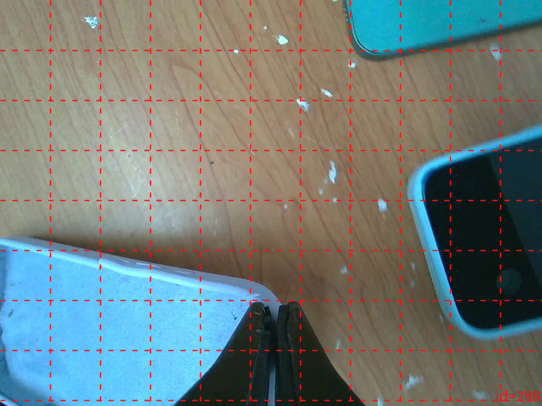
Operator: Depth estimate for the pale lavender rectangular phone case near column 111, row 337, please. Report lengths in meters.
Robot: 0.147
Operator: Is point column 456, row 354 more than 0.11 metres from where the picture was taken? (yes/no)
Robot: yes
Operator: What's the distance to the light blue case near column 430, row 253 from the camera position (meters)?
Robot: 0.132
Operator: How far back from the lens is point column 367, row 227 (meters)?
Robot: 0.146
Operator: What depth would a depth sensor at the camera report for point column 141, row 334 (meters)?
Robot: 0.143
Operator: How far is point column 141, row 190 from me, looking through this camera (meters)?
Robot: 0.156
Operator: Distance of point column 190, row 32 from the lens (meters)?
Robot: 0.151
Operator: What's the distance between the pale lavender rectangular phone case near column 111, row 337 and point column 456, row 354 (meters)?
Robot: 0.154
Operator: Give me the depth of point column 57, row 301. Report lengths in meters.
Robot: 0.152
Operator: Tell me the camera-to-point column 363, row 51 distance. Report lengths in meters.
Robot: 0.139
